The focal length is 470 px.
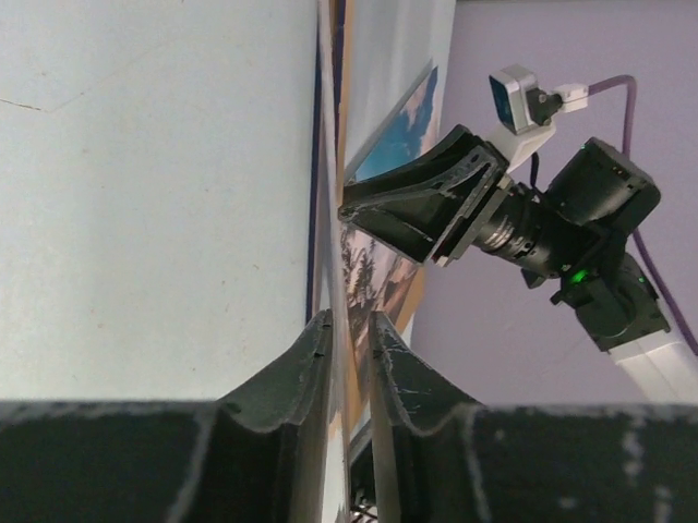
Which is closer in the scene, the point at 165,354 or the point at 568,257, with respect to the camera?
the point at 165,354

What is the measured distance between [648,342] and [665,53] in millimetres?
586

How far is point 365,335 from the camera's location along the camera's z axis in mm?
555

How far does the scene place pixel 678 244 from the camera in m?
0.751

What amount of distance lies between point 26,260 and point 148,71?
0.095m

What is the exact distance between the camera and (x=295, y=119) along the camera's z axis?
0.331 m

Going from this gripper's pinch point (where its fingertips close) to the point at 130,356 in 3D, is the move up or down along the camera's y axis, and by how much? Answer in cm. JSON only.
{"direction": "down", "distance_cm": 2.5}

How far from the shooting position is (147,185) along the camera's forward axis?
0.215 m

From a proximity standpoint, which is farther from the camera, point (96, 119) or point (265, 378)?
point (96, 119)

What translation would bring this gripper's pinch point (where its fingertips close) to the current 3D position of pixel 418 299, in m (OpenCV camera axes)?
(0.123, 0.048, 0.685)

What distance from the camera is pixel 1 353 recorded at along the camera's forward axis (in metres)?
0.163

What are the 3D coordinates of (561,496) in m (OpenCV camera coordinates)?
(0.014, 0.015, 0.030)

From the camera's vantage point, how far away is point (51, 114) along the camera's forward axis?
16.7 centimetres

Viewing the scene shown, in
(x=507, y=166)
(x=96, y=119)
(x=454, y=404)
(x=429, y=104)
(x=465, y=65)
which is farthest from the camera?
(x=465, y=65)

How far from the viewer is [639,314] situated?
0.380 meters

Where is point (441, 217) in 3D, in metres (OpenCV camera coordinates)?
(0.070, -0.033, 0.353)

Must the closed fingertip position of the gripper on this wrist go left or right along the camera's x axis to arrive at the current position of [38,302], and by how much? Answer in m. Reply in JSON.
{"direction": "left", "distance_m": 0.115}

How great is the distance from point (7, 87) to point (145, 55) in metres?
0.064

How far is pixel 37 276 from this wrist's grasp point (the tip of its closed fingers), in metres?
0.117

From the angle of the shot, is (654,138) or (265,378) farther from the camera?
(654,138)

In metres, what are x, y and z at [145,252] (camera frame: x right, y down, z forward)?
(-0.095, -0.004, 0.220)

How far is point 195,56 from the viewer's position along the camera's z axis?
0.230 metres

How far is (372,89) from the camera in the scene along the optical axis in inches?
18.43

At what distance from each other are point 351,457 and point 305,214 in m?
0.356

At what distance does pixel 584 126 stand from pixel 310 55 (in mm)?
622

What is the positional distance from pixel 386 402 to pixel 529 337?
84.7 centimetres

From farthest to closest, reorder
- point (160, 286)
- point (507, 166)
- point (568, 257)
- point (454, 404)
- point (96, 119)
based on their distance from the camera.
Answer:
point (568, 257) > point (507, 166) > point (160, 286) > point (96, 119) > point (454, 404)
